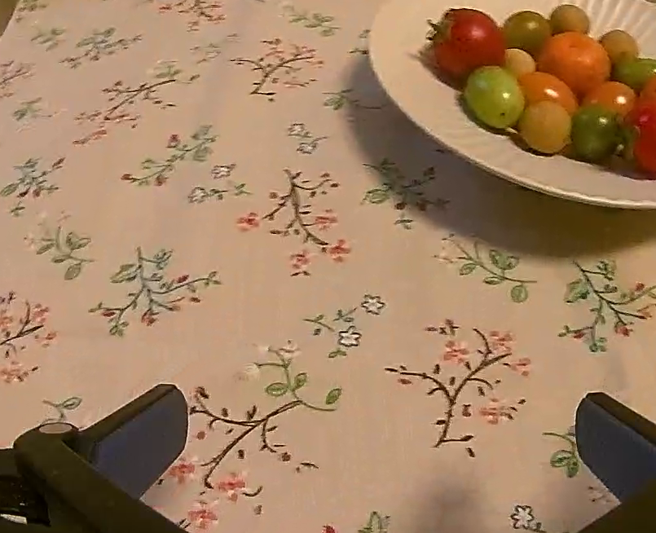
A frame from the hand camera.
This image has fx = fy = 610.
[request] Find the flowered desk and give the pixel.
[reply] [238, 203]
[request] Which of the surface at [614, 287] and the surface at [609, 55] is at the greater distance from the camera? Tell me briefly.
[reply] It's the surface at [609, 55].
[request] How far back from the lens is the surface at [547, 437]? Tell me briefly.
[reply] Looks like 21.0 centimetres.
